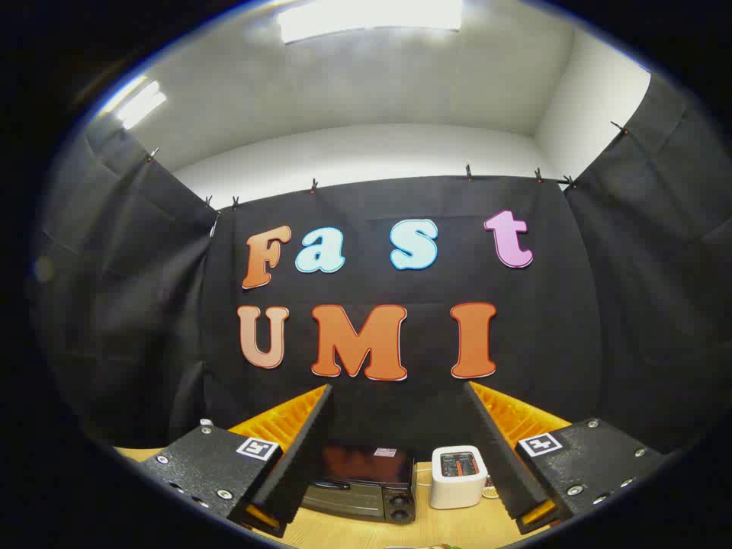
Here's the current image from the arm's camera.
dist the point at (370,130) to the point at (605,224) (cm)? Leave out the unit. 235.1
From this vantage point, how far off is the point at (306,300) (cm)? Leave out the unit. 96.9
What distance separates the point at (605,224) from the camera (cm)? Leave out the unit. 69.7
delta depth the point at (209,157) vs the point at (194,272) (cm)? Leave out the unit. 137.9
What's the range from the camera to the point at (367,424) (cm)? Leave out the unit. 71.5
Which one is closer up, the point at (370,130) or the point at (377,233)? point at (377,233)
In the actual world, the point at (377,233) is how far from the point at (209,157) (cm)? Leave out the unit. 313.6
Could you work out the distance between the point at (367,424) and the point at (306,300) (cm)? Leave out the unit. 58.2
